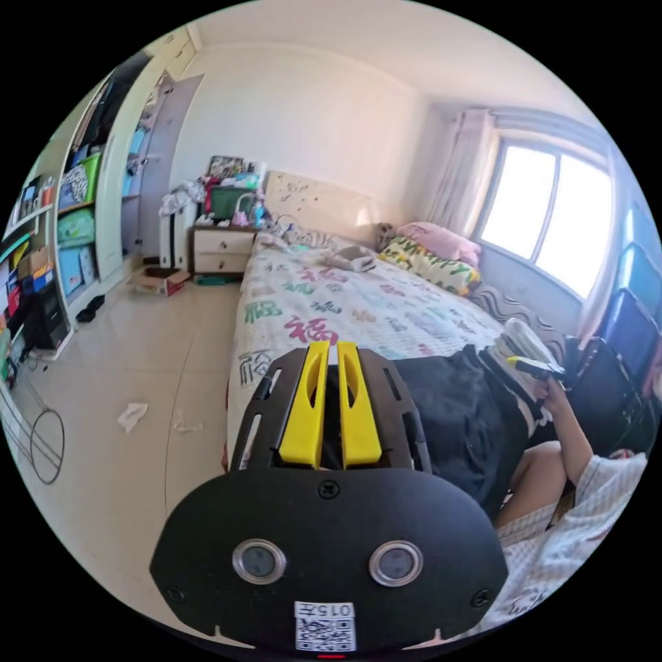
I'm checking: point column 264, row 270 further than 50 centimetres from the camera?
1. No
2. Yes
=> 2
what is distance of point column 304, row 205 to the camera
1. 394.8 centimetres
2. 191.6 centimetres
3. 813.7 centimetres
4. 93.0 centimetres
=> 2
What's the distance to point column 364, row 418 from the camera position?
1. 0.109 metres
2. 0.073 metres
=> 2
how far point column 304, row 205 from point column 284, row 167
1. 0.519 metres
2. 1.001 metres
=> 1
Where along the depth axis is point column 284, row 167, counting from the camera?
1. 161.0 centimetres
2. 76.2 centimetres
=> 1
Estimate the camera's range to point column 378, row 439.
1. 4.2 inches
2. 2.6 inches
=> 2
